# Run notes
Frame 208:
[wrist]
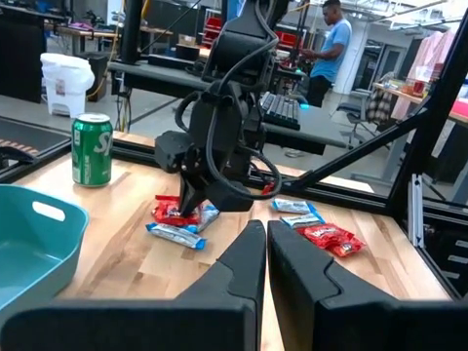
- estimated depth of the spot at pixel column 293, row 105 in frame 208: 1.338 metres.
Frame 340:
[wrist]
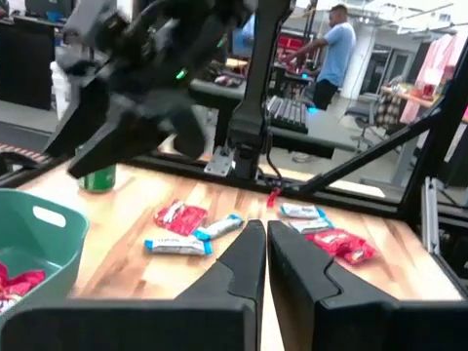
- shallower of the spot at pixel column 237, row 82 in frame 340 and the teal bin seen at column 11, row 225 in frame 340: The teal bin seen at column 11, row 225 in frame 340.
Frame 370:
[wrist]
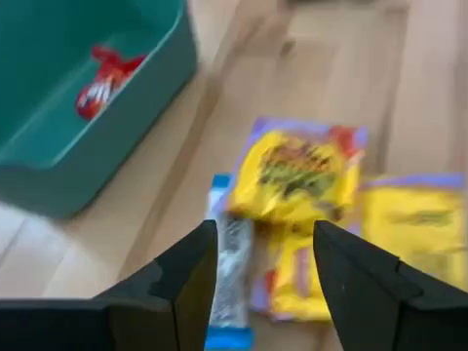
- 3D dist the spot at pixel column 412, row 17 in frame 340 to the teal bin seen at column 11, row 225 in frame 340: 4.804 metres.
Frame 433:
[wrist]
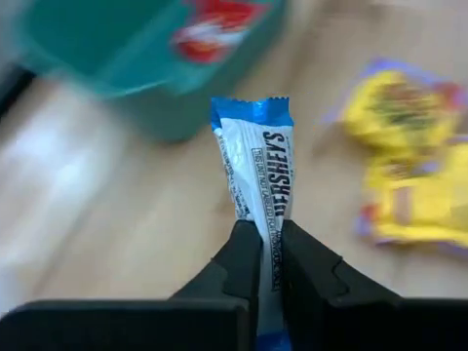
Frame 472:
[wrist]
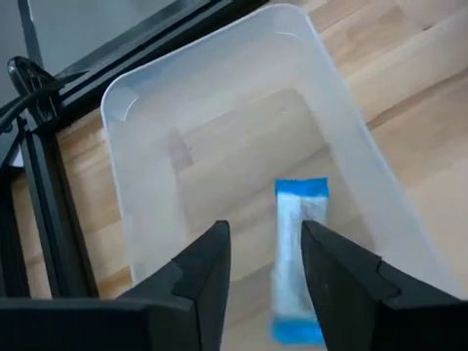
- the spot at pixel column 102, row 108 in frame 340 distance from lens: 0.319 metres.
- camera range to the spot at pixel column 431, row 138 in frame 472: 0.195 metres.
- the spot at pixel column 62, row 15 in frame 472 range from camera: 1.688 metres.
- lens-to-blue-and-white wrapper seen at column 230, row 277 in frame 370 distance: 0.156 metres.
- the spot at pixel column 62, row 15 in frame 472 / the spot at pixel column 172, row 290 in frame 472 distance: 2.057 metres.
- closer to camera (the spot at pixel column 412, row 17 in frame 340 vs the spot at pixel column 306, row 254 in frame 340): The spot at pixel column 306, row 254 in frame 340.
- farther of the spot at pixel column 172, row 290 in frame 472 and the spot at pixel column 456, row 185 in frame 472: The spot at pixel column 456, row 185 in frame 472.
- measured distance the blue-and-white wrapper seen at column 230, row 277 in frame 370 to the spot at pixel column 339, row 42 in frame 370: 0.195 metres.
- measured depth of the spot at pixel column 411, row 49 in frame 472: 0.216 metres.
